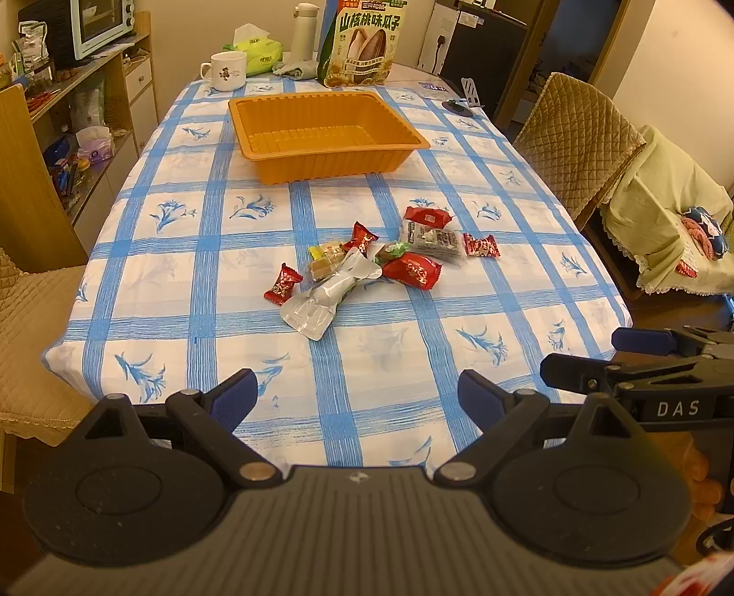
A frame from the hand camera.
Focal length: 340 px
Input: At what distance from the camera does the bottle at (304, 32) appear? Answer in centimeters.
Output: ~77 cm
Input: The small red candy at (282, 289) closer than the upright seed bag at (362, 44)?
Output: yes
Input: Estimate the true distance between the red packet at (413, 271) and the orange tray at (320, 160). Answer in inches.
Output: ~8 in
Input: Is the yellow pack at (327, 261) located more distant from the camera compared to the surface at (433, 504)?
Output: yes
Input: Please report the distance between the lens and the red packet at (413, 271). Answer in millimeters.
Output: ~368 mm
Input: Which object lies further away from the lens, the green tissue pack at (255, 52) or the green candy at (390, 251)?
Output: the green tissue pack
